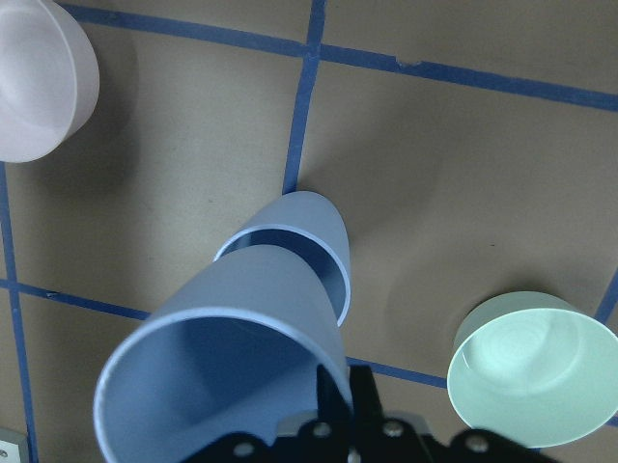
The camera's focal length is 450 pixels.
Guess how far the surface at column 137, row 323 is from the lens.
about 39.8 centimeters
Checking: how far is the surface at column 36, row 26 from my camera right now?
about 31.1 centimeters
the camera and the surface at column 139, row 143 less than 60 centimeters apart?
yes
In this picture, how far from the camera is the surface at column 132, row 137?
about 33.4 centimeters
